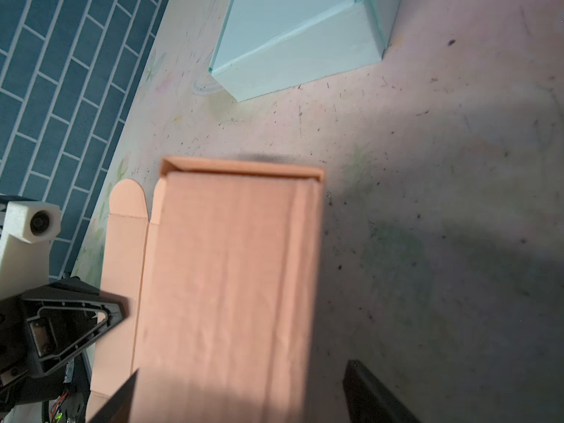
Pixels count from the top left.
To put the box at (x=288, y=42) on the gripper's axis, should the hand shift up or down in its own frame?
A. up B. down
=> A
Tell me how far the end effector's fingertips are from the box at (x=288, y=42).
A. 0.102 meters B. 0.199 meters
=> B
